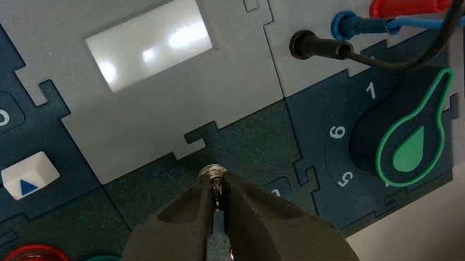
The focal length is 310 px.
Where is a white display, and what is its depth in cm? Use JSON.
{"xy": [148, 33], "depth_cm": 12.8}
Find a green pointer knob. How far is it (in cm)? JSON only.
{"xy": [410, 142], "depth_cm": 15.6}
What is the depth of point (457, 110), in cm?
18.4
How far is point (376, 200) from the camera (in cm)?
19.1
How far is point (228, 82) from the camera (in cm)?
14.3
